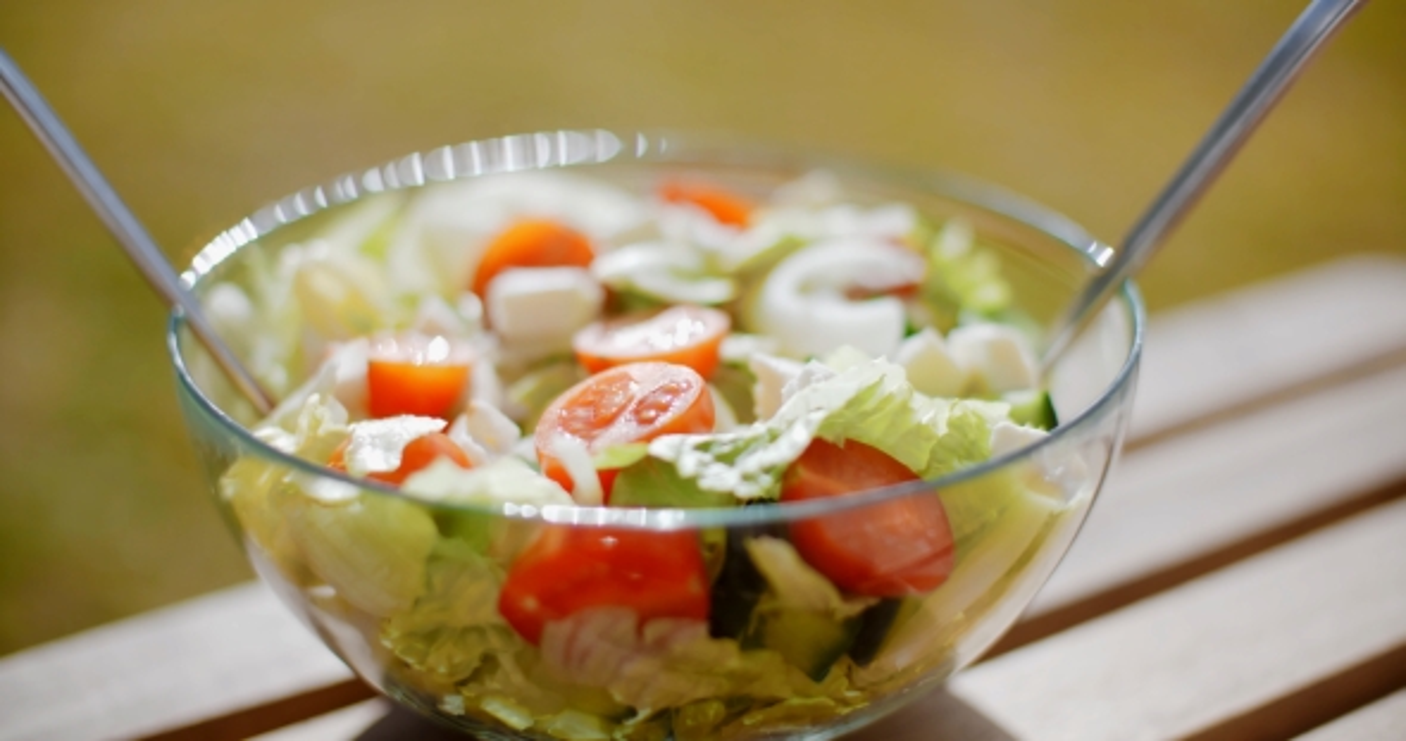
viewer distance to the white cheese piece at (x=484, y=484): 34.7 cm
the sliced tomato at (x=604, y=577) camera range: 33.6 cm
farther item, the feta cheese cube at (x=544, y=303) vs the green lettuce at (x=840, y=420): the feta cheese cube
